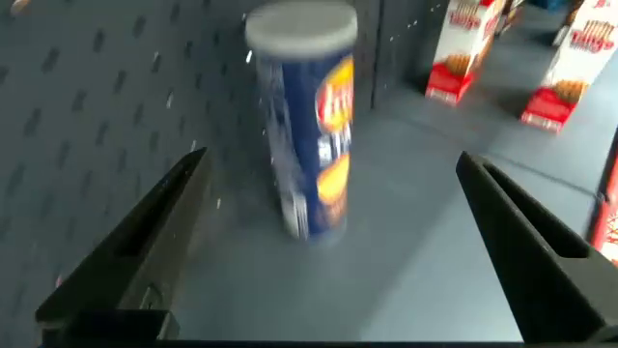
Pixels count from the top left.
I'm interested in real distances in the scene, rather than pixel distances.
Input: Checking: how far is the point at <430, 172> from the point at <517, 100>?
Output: around 21.8 cm
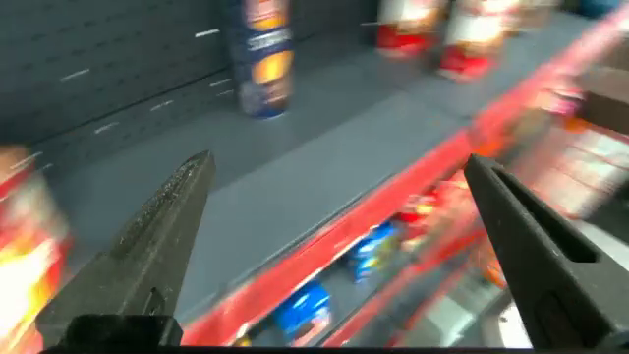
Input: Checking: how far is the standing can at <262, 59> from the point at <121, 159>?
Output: around 22.5 cm
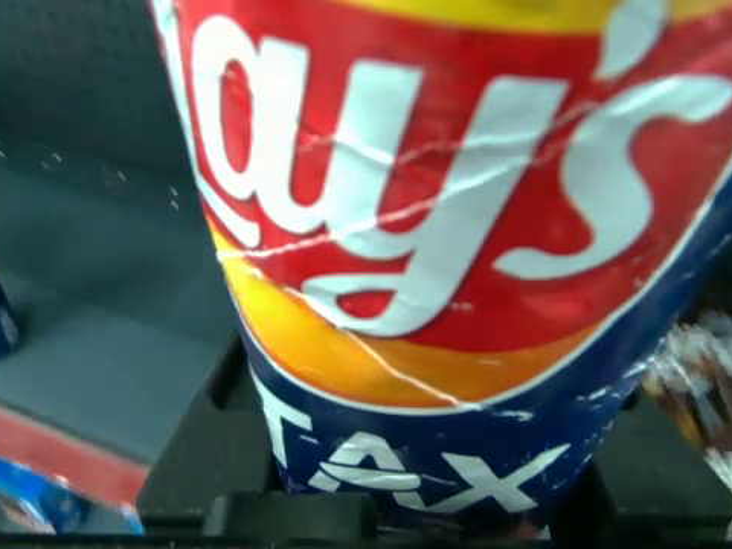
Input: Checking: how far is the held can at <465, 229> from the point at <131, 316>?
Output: around 49.5 cm
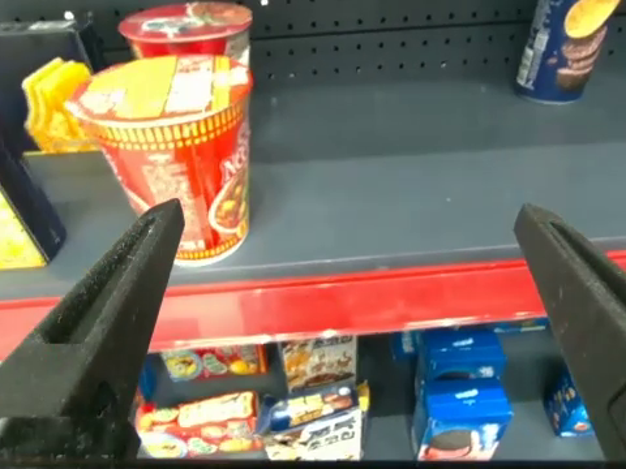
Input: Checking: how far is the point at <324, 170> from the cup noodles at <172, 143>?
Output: around 15.5 cm
